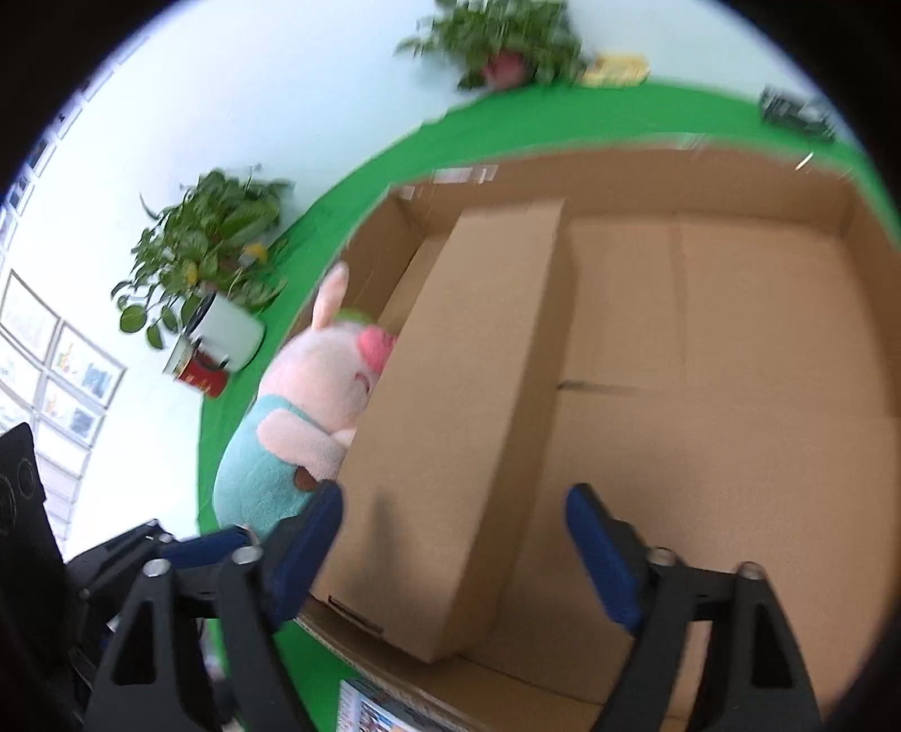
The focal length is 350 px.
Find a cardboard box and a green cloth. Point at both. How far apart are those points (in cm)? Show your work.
Cardboard box: pixel (442, 463), depth: about 14.8 cm
Green cloth: pixel (536, 117), depth: about 48.8 cm
Difference in the image plane: about 56.4 cm
Depth difference = 48.8 - 14.8 = 34.0 cm
Total distance = sqrt(difference in the image plane^2 + depth difference^2) = sqrt(56.4^2 + 34.0^2) = 65.9 cm
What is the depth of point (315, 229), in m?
0.630
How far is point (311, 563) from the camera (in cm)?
8.2
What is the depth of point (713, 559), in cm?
11.2
